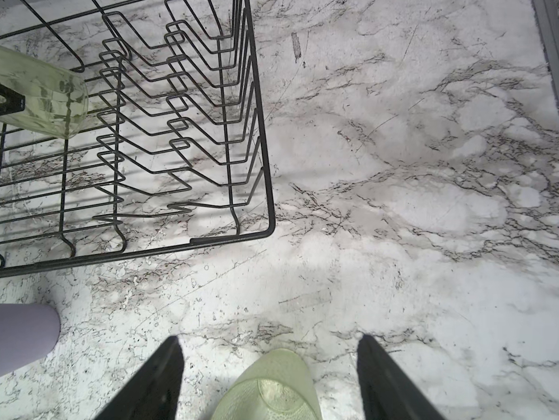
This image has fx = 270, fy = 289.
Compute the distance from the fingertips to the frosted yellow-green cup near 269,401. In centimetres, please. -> about 11.0 centimetres
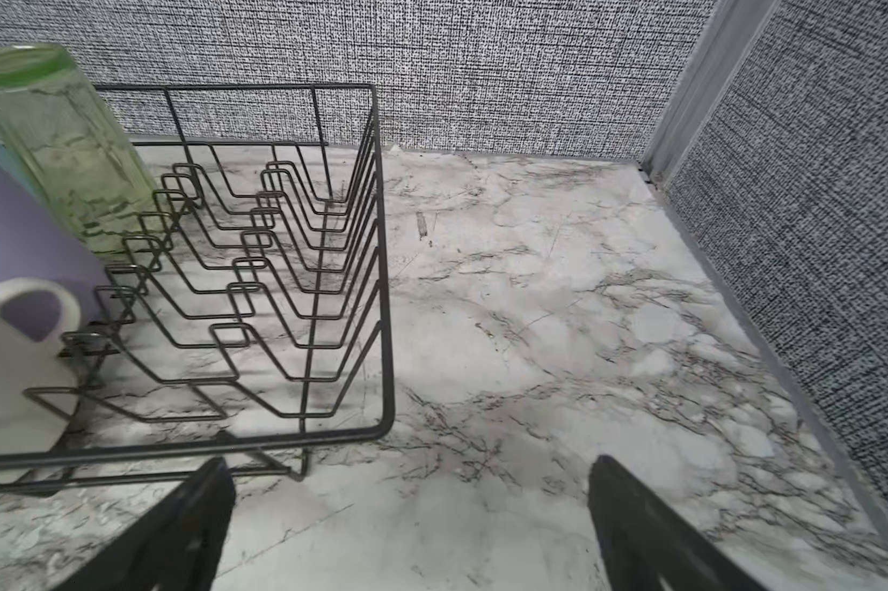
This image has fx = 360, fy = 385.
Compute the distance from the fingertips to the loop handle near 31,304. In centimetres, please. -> about 26.4 centimetres
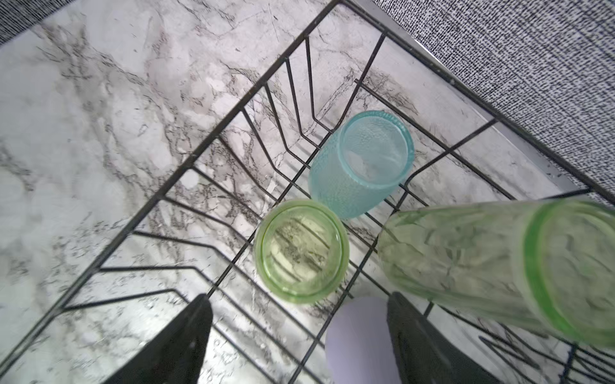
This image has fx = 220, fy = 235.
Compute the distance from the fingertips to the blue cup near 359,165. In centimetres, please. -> about 9.0 centimetres
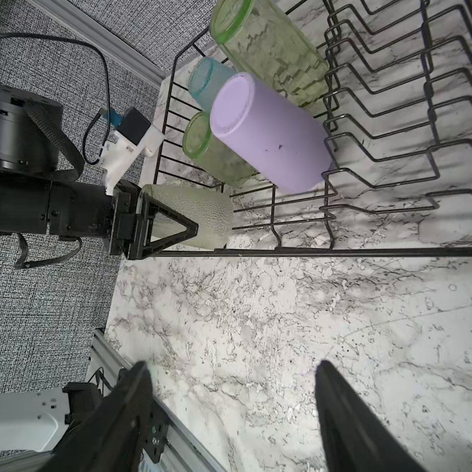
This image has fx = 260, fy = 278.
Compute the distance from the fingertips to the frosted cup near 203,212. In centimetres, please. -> about 26.4 centimetres
